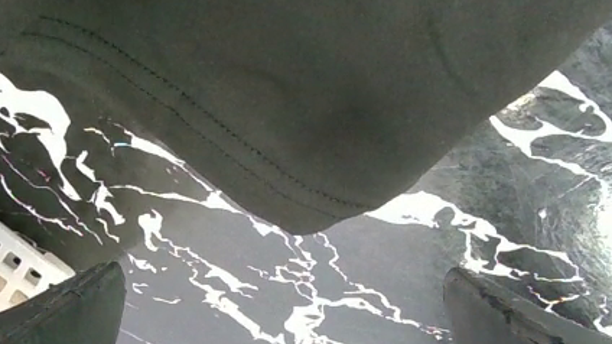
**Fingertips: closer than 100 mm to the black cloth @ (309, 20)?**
Yes.

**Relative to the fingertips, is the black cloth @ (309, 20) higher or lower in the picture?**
Higher.

